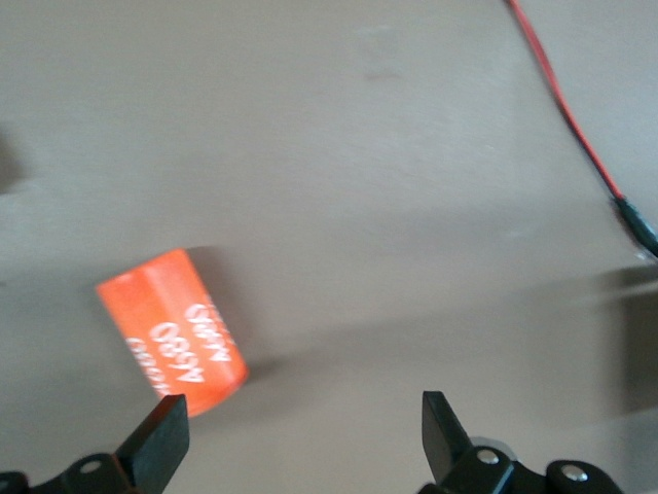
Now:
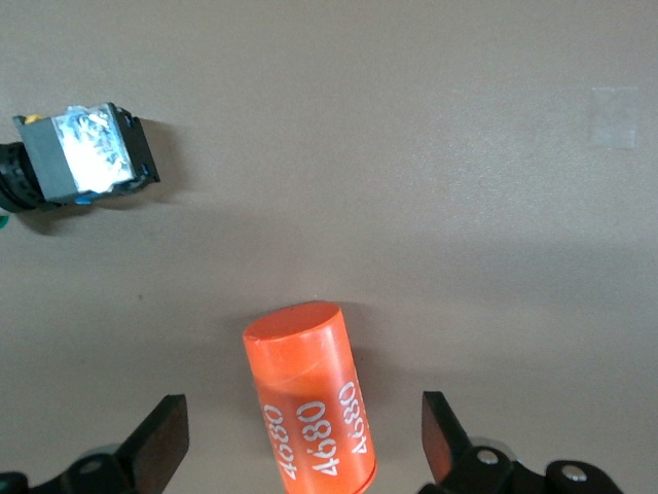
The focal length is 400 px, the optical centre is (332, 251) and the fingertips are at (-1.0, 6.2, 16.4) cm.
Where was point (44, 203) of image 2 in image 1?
out of view
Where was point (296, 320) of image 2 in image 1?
[141, 266]
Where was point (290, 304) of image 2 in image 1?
[144, 259]
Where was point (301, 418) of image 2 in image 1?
[156, 339]
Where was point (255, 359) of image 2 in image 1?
[107, 302]
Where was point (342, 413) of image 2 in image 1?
[193, 329]
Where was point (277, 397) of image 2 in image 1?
[131, 328]
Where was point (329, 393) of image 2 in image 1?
[174, 313]
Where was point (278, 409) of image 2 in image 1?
[135, 338]
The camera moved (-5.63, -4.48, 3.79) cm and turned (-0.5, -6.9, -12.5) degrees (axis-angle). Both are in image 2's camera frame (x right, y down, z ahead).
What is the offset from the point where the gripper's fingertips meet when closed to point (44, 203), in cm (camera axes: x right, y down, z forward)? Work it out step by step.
Same point in image 1: out of view, so can't triangulate
Estimated depth ≈ 17.4 cm
Right of the camera ≈ -12.7 cm
Down from the camera ≈ -2.1 cm
From the fingertips = (right, down, depth) − fingertips = (-12.7, -2.1, 17.4) − (-1.0, 6.2, 16.4) = (-11.7, -8.3, 1.0) cm
Between the fingers? no
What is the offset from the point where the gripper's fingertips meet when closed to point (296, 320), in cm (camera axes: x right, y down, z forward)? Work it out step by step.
Same point in image 1: (141, 266)
Lens distortion: small
Without the rotation = (141, 266) rotated by (0.5, 6.9, 12.5) degrees = (198, 227)
Parallax in x = 198 − 296 = -98 px
Pixels from centre = 198 − 332 = -134 px
Depth = (focal length × move right − pixels from centre × move ahead) / parallax = (400 × (-5.63) − (-134) × 3.79) / (-98) = (-2252 − (-507.86)) / (-98) = -1744.14 / (-98) = 17.8 cm
Right of the camera = (x − centre x) × depth / focal length = (296 − 332) × 17.8 / 400 = -1.6 cm
Down from the camera = (y − centre y) × depth / focal length = (320 − 251) × 17.8 / 400 = 3.1 cm
From the fingertips = (right, down, depth) − fingertips = (-1.6, 3.1, 17.8) − (-1.0, 6.2, 16.4) = (-0.6, -3.1, 1.4) cm
Between the fingers? no
